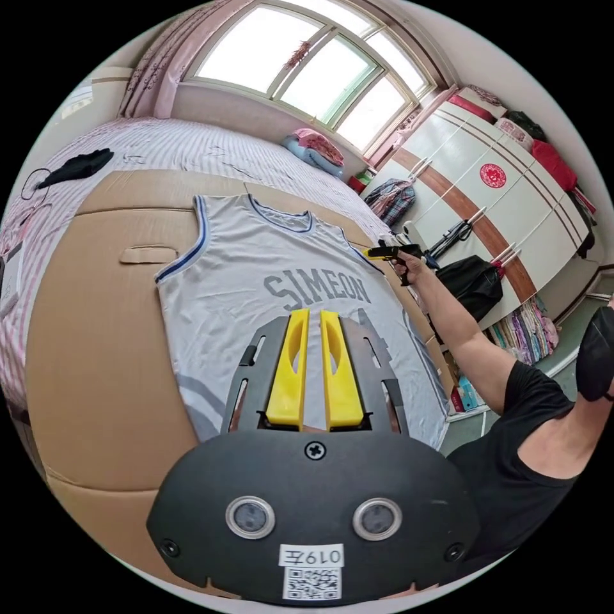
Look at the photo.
depth of the surface at (x=381, y=229) = 59.6 inches
distance camera to the surface at (x=289, y=233) = 22.2 inches
the surface at (x=213, y=173) to the surface at (x=194, y=227) depth separation = 10.0 inches
distance between the surface at (x=289, y=233) and the surface at (x=213, y=173) = 21.6 inches
